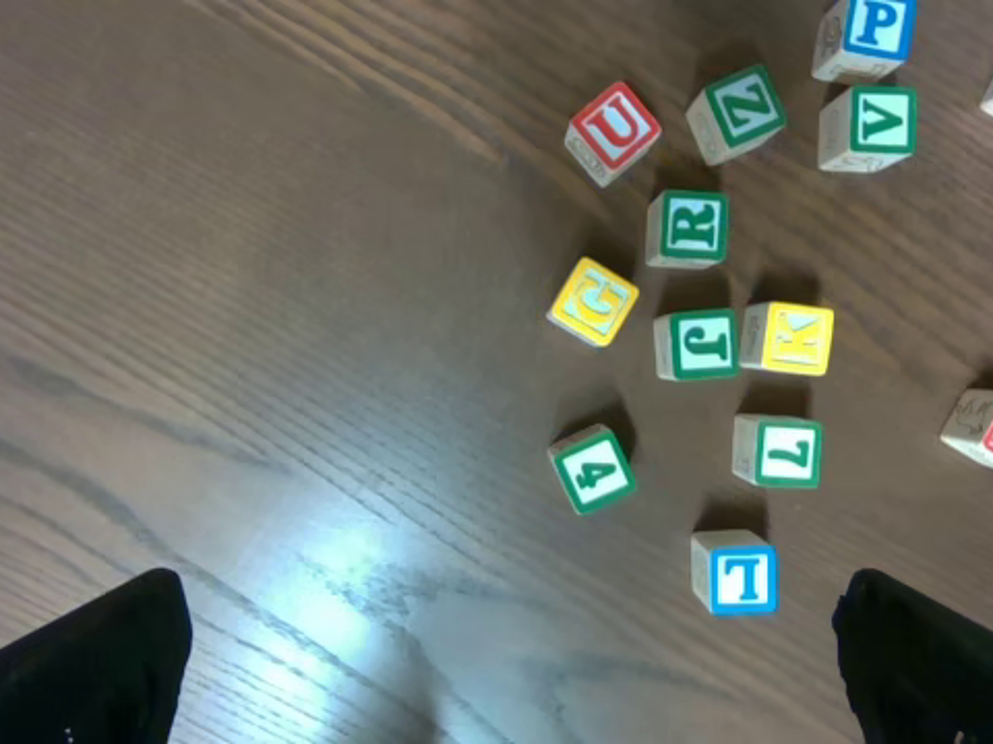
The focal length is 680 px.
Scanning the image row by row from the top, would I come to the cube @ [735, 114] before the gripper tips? yes
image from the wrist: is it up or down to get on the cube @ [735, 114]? up
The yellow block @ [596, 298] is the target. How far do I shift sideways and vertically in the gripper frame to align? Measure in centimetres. right: 4 centimeters / down: 3 centimeters
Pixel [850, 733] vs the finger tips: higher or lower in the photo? lower
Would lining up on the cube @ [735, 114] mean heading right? yes
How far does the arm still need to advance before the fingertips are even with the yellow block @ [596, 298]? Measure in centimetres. 21 centimeters
